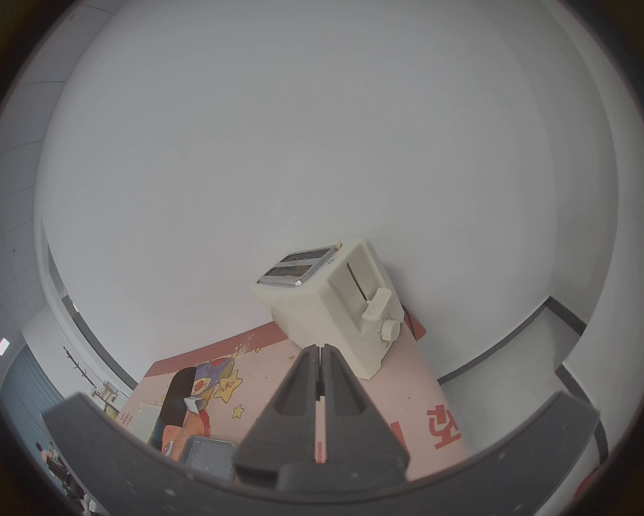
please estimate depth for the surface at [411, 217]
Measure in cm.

approximately 36.9 centimeters

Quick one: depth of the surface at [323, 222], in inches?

approximately 14.7 inches

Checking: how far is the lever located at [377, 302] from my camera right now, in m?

approximately 0.208 meters

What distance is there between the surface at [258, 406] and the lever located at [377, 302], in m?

approximately 0.277 meters

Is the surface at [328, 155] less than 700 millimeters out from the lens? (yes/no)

yes

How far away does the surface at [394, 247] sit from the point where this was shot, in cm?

approximately 39.7 centimeters

